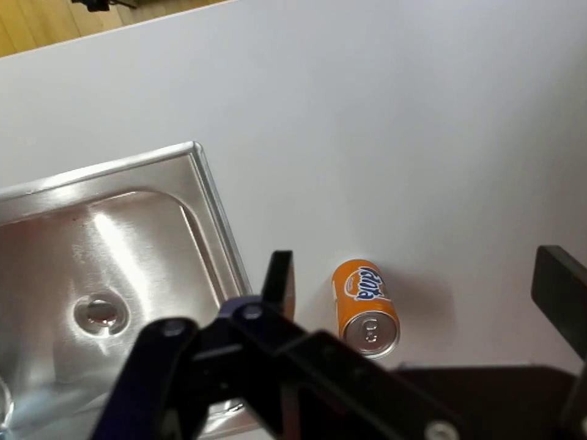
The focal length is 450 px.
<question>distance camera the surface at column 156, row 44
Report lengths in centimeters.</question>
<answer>It's about 41.1 centimeters away.</answer>
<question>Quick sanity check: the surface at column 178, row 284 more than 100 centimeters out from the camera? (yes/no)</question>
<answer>no</answer>
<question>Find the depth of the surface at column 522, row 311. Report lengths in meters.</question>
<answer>The surface at column 522, row 311 sits about 0.520 meters away.</answer>
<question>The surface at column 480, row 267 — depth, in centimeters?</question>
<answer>About 49.8 centimeters.</answer>
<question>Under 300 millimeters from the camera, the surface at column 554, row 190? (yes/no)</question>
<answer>no</answer>
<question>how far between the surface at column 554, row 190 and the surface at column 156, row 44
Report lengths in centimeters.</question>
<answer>I get 42.5 centimeters.</answer>
